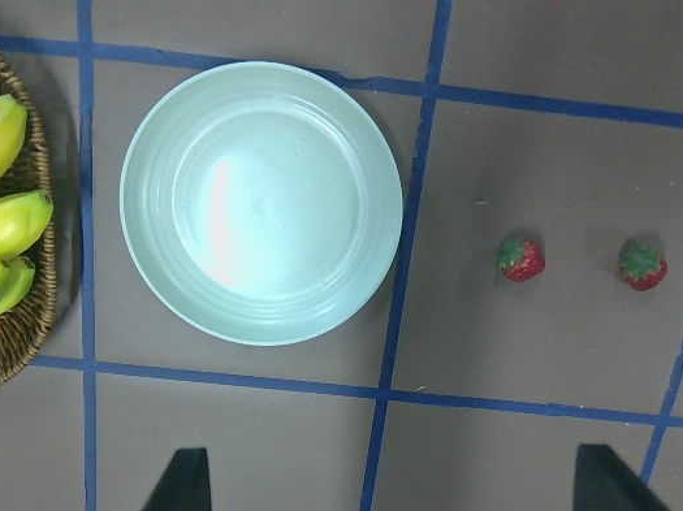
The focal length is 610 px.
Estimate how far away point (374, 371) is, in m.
0.493
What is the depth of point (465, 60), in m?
0.416
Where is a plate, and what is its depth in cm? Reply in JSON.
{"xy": [263, 200], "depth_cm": 44.1}
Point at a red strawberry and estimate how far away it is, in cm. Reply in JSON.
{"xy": [521, 254], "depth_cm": 43.7}
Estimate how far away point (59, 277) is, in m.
0.463
